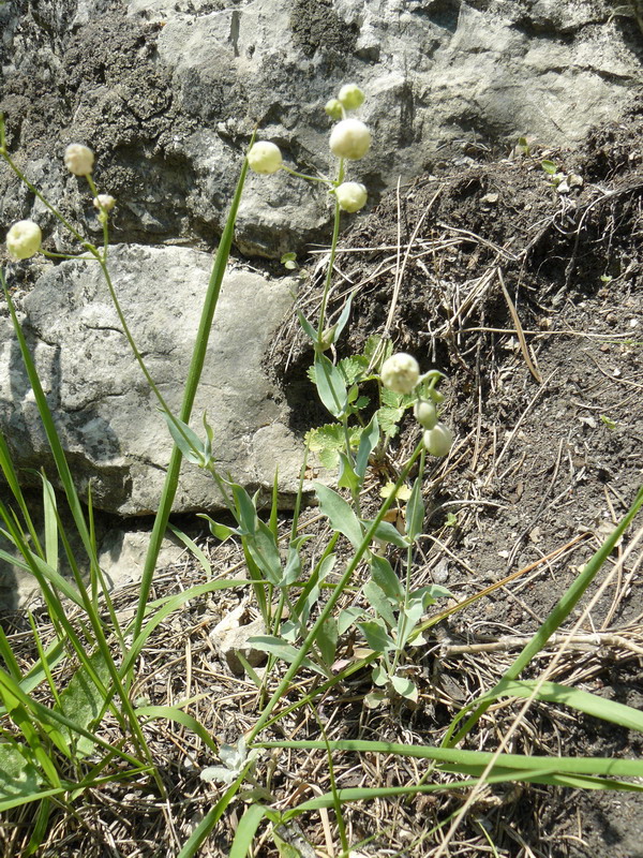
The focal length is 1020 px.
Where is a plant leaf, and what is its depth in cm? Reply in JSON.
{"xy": [84, 701], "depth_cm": 39.6}
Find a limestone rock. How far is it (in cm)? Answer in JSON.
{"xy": [238, 639], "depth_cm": 44.1}
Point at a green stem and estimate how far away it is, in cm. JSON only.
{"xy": [188, 402], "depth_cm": 38.2}
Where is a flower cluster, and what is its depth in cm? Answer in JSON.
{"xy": [340, 147], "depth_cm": 33.9}
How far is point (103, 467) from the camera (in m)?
0.52
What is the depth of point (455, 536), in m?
0.45
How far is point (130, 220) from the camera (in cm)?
56.4
